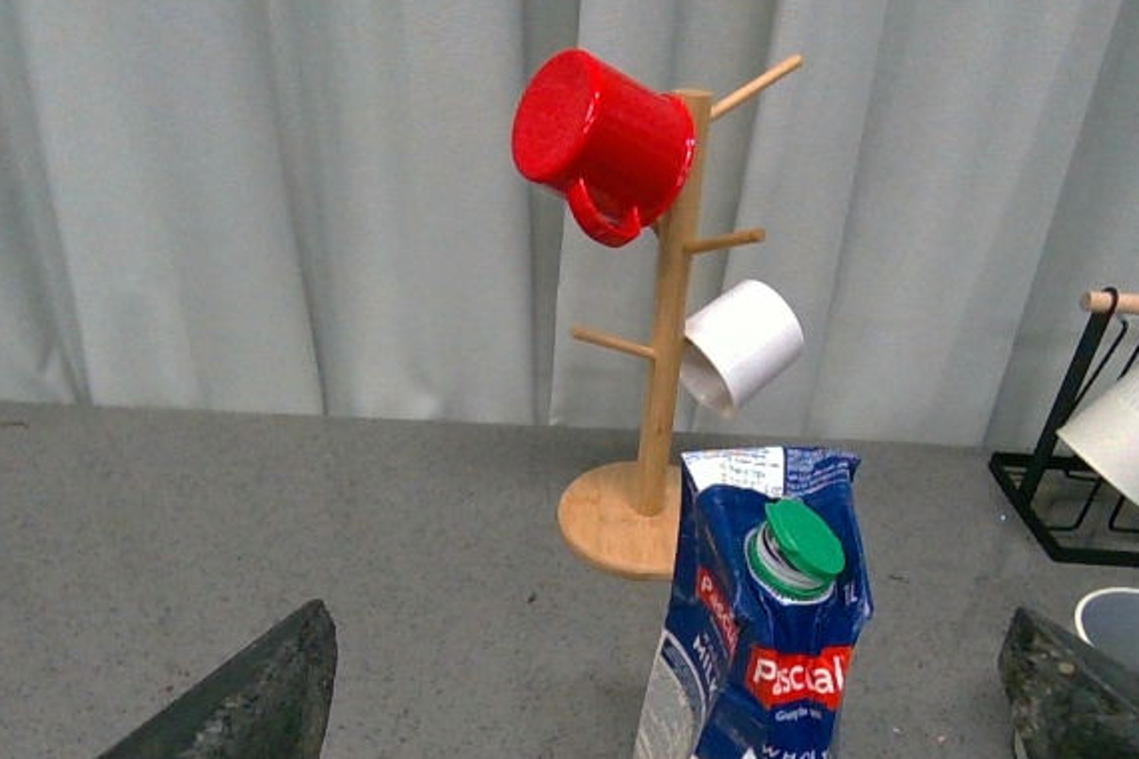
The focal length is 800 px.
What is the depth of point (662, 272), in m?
0.474
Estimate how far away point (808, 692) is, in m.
0.263
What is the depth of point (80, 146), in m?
0.571
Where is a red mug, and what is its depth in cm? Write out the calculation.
Position in the image: (610, 142)
Edge pixels: (516, 109), (681, 190)
Size in pixels = √((681 - 516)² + (190 - 109)²) = 184 px
Actual size ≈ 9.4 cm
Depth = focal length × actual size / size in pixels = 800 × 9.4 / 184 = 40.9 cm
